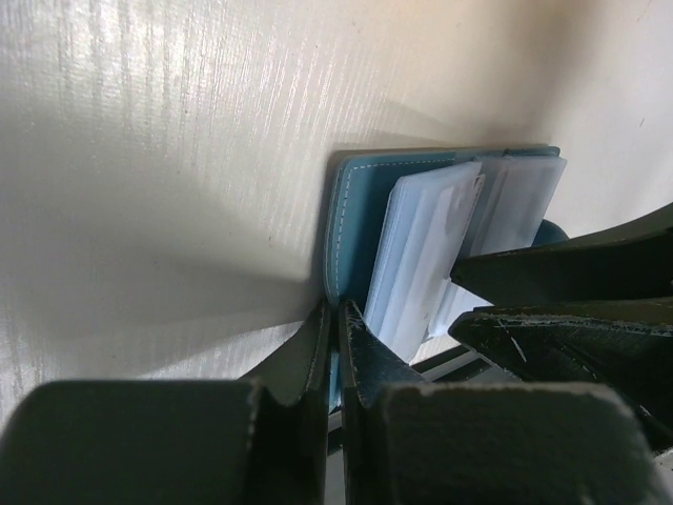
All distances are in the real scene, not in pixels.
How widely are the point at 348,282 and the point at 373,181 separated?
0.035 metres

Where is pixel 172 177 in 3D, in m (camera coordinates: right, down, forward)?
(-0.037, -0.018, 0.092)

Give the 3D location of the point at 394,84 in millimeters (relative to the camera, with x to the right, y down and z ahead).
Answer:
(17, -52, 123)

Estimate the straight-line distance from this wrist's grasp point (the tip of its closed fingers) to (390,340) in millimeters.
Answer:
30

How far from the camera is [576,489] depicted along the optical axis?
0.093 feet

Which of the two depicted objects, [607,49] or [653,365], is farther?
[607,49]

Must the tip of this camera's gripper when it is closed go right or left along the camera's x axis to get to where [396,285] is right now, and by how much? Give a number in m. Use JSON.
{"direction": "right", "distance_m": 0.022}

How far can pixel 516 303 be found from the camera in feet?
0.622

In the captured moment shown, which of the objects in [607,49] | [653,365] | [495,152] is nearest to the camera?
[653,365]

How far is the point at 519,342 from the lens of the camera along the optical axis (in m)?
0.149

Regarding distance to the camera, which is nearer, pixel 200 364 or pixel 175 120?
pixel 175 120

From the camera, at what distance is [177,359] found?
0.118 meters

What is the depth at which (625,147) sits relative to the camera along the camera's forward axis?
29.6cm

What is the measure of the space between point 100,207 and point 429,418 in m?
0.081

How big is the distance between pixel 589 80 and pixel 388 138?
14.3 centimetres

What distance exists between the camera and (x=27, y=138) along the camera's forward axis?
0.235ft

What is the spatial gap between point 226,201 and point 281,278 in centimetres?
3.4

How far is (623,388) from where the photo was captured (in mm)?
142

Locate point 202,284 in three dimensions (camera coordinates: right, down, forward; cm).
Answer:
(-3.7, 0.7, 11.1)

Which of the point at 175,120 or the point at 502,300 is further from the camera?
the point at 502,300

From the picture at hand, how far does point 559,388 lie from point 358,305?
0.382 ft

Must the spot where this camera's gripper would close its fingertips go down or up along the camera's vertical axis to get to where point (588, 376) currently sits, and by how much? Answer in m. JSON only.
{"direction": "down", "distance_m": 0.025}

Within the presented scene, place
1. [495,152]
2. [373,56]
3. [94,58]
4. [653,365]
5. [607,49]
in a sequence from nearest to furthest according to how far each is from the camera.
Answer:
1. [94,58]
2. [373,56]
3. [653,365]
4. [495,152]
5. [607,49]

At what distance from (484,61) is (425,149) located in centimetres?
3.8

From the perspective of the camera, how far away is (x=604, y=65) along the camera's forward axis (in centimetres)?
21.0

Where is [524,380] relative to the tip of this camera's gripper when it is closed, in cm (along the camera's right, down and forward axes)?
(7.2, 2.9, 0.6)

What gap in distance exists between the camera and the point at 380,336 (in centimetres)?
15.5
